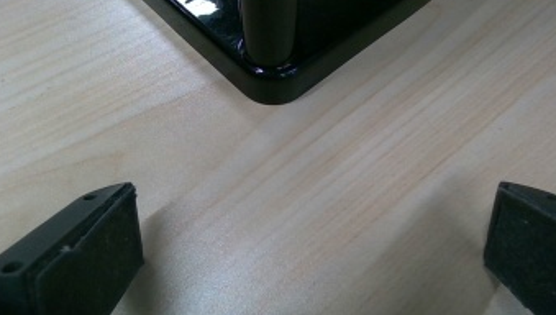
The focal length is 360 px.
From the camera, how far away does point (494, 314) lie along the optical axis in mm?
89

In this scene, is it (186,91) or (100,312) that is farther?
(186,91)

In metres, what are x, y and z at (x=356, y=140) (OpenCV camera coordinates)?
(0.025, -0.005, 0.114)

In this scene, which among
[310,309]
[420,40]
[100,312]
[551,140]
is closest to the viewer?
[100,312]

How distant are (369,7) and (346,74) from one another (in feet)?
0.081

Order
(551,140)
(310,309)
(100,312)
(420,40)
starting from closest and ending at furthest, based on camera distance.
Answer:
(100,312) → (310,309) → (551,140) → (420,40)

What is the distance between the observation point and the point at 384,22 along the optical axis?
0.425 feet

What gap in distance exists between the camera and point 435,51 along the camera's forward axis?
0.435 ft

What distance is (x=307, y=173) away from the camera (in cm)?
10.8

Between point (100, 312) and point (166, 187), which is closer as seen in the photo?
point (100, 312)

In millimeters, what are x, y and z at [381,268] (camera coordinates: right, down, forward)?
(28, 30, 95)

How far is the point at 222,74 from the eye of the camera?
12.6 centimetres

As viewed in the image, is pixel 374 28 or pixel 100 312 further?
pixel 374 28

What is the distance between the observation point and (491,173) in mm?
109

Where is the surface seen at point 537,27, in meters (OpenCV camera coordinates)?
(0.100, -0.050, 0.139)

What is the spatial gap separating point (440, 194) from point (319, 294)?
4.7cm

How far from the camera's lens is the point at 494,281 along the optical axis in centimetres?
9.4

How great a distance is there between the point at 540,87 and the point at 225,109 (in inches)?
4.32

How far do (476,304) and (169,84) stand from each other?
0.114 meters

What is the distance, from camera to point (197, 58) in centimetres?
13.0

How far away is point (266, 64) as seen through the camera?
0.112 m

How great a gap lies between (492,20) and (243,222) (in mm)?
125

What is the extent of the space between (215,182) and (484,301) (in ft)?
0.263
